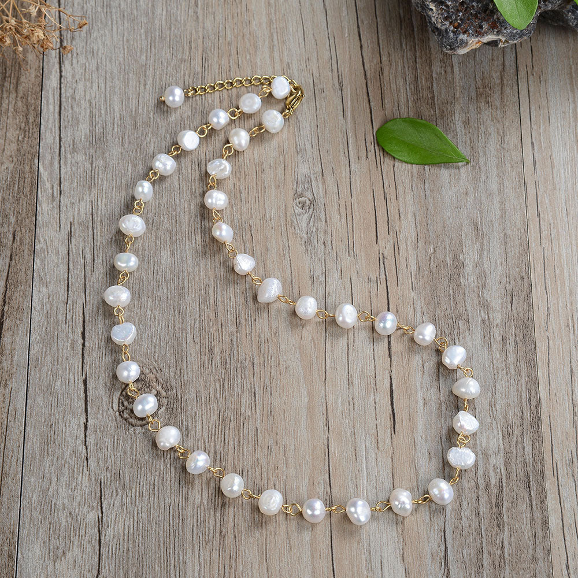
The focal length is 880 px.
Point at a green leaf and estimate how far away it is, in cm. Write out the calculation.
Location: (418, 143)
Opposite edges: (376, 131), (469, 161)
Apparent size = √((469 - 376)² + (161 - 131)²) = 98 px
Physical size ≈ 3.1 cm
Distance from the camera = focal length × physical size / apparent size = 880 × 3.1 / 98 = 27.8 cm
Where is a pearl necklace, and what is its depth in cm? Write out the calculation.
Location: (270, 294)
Opposite edges: (162, 96), (381, 509)
Apparent size = √((381 - 162)² + (509 - 96)²) = 467 px
Physical size ≈ 14.3 cm
Distance from the camera = focal length × physical size / apparent size = 880 × 14.3 / 467 = 26.9 cm
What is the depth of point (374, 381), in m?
0.267
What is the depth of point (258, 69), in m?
0.300
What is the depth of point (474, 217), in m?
0.283
